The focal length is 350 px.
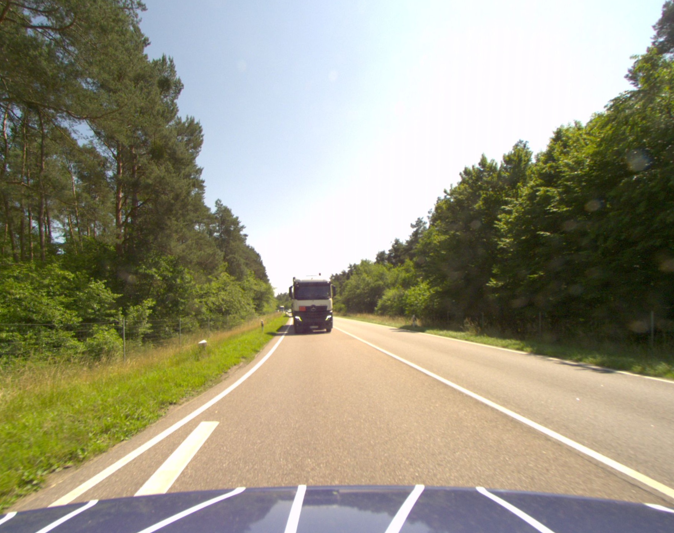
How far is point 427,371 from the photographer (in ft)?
28.5

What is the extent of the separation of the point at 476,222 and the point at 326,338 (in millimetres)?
13710

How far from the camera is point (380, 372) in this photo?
8.69 meters

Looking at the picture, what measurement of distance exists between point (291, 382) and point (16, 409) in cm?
489

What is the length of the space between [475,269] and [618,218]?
12.2 m

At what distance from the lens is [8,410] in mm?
4547

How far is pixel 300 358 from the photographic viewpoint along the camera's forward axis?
11.3m

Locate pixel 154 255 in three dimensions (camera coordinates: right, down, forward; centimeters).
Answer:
(-1147, -70, 2106)

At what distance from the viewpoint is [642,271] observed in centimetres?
1424

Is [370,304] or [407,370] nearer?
[407,370]

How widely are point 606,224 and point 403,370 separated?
10.1m

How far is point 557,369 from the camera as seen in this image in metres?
9.00

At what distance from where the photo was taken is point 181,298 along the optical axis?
21578 mm

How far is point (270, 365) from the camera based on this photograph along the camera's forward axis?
9899mm

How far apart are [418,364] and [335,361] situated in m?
2.54

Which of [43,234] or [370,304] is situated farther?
[370,304]

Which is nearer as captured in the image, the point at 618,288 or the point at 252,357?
the point at 252,357

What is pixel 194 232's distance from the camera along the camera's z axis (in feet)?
93.3

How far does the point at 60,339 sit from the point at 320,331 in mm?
15629

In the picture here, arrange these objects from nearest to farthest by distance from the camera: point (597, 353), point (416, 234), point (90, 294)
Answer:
point (597, 353)
point (90, 294)
point (416, 234)

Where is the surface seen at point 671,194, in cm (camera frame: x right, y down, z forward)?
(1133, -234, 1356)

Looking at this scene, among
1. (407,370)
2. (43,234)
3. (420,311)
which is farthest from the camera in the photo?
(420,311)

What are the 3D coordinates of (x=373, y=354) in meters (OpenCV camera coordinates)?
(1.23, 3.06, 11.93)
